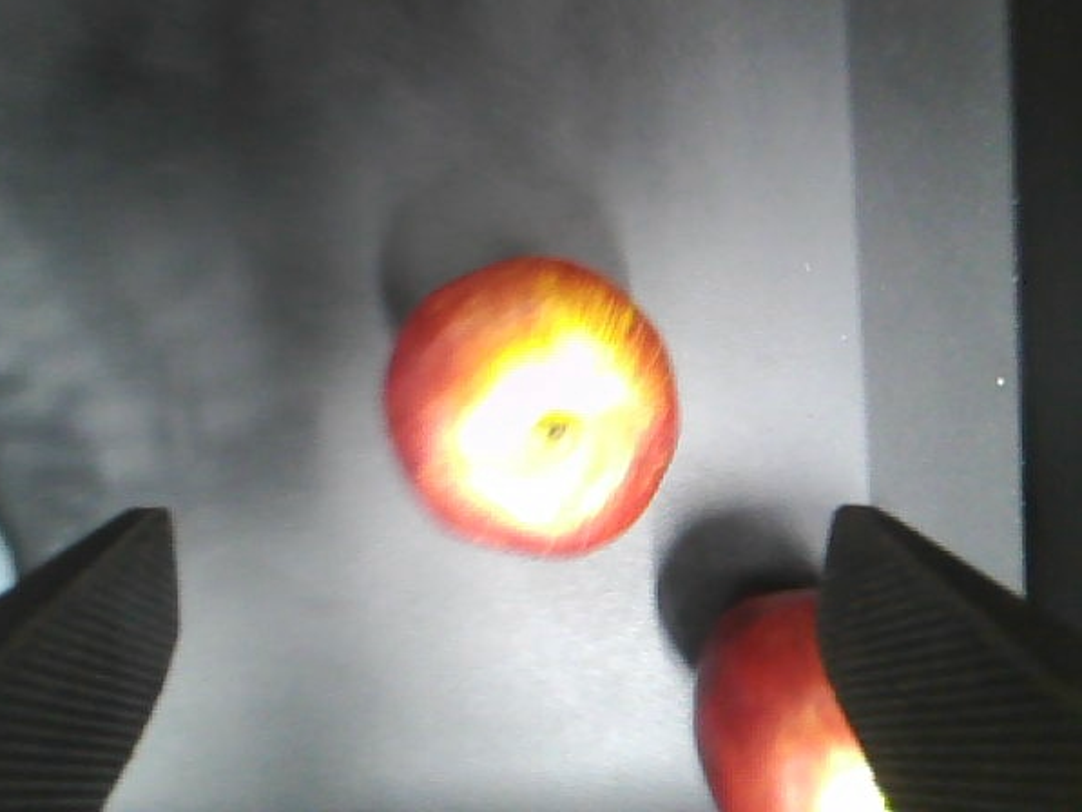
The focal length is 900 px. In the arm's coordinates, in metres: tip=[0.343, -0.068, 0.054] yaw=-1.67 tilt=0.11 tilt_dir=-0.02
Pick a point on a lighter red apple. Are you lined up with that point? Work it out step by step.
Lighter red apple: at (531, 408)
Where the gripper would land: (497, 410)
Error right in the picture ~ 0.007 m
Error up in the picture ~ 0.000 m
Picture right, in the arm's axes = (cos(yaw), sin(yaw)) = (cos(-1.67), sin(-1.67)) = (-0.099, -0.995)
Picture up, in the arm's axes = (-sin(yaw), cos(yaw)) = (0.995, -0.099)
Move = error right * picture right + error up * picture up = 0.007 * (-0.099, -0.995) + 0.000 * (0.995, -0.099) = (-0.001, -0.007) m
Target = tip + move = (0.343, -0.068) + (-0.001, -0.007) = (0.342, -0.075) m
Length of the move = sqrt((-0.001)**2 + (-0.007)**2) = 0.007 m
Lined up (within 0.02 m)? 0.007 < 0.02, so yes
